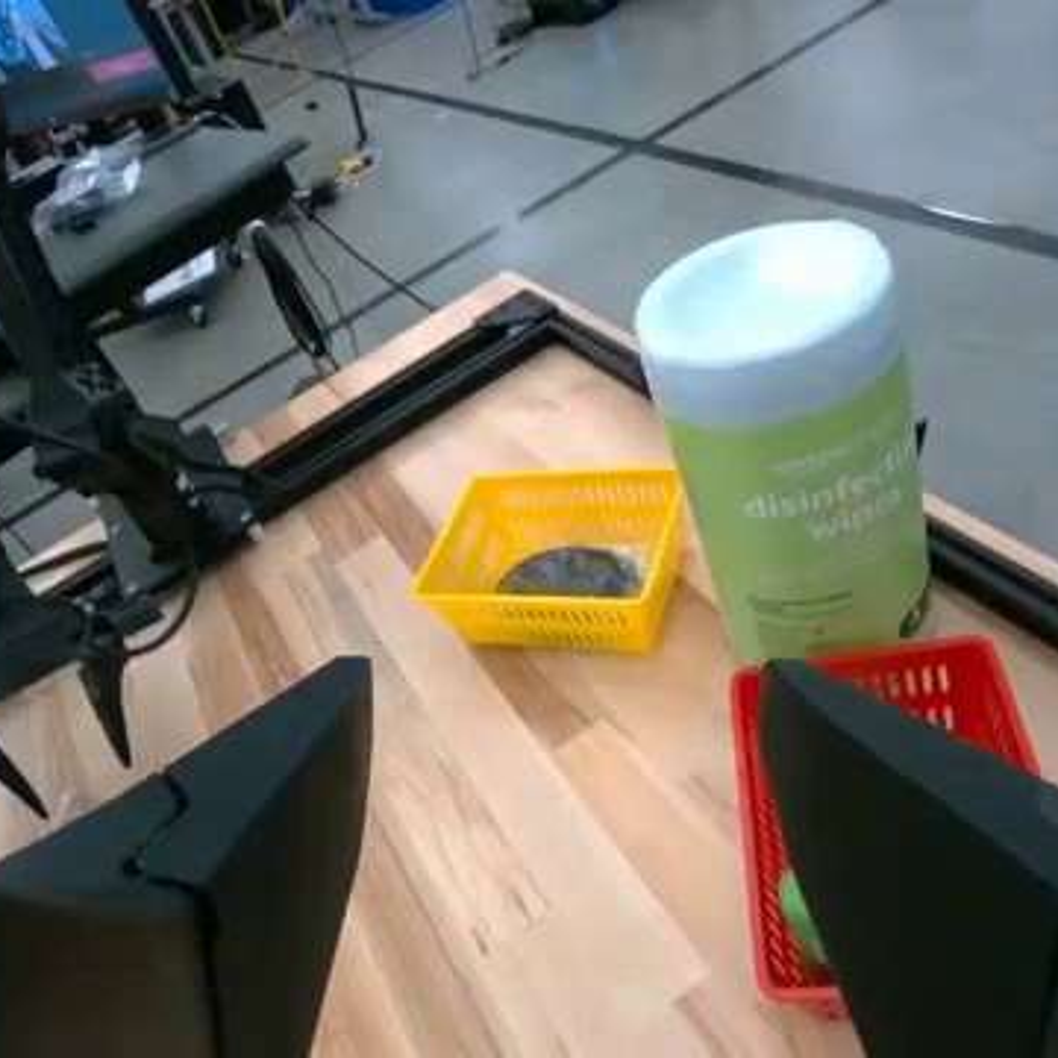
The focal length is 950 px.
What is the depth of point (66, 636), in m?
0.587
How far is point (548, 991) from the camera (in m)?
0.430
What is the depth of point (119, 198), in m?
1.268
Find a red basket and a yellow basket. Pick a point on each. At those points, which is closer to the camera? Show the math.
Red basket: pixel (936, 677), depth ≈ 43.2 cm
Yellow basket: pixel (551, 509), depth ≈ 64.0 cm
Depths: 43.2 < 64.0
Closer: red basket
